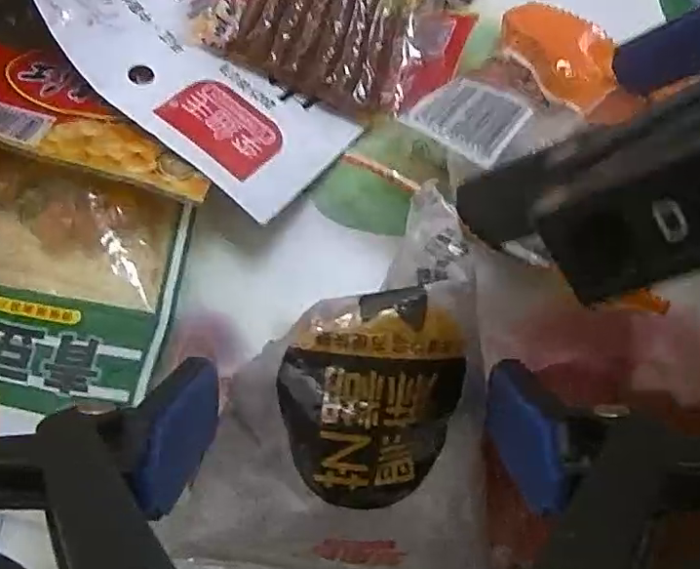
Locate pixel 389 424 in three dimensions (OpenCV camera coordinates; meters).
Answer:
(0.008, 0.028, 0.145)

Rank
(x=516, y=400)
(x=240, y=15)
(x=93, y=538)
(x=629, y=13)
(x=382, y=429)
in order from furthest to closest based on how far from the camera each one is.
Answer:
(x=629, y=13) > (x=240, y=15) > (x=382, y=429) > (x=516, y=400) > (x=93, y=538)

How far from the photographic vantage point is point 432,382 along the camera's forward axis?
0.146 metres

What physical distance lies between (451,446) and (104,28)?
0.152m

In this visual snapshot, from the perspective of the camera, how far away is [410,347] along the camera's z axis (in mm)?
144

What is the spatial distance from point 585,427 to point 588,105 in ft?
0.408

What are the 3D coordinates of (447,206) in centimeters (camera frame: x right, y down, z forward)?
(2.1, -1.7, 15.8)

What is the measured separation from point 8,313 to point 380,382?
101mm

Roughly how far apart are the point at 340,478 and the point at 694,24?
0.152 metres

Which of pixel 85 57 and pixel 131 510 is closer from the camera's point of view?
pixel 131 510

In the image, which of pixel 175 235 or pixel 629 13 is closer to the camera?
pixel 175 235

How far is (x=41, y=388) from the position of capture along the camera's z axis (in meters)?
0.166

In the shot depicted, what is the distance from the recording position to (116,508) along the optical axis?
3.07 inches

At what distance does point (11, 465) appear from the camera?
8.6 centimetres

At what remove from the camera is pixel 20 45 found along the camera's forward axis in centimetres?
20.5

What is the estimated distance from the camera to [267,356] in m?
0.152

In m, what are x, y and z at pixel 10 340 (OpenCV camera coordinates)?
(-0.086, 0.016, 0.172)

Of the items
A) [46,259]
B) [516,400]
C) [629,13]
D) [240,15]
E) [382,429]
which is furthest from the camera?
[629,13]

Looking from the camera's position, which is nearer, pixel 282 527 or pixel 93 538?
pixel 93 538

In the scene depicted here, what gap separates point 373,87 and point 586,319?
0.312 feet

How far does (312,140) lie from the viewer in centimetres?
21.4

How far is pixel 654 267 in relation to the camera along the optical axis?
0.110 m

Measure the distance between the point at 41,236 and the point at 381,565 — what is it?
4.82 inches
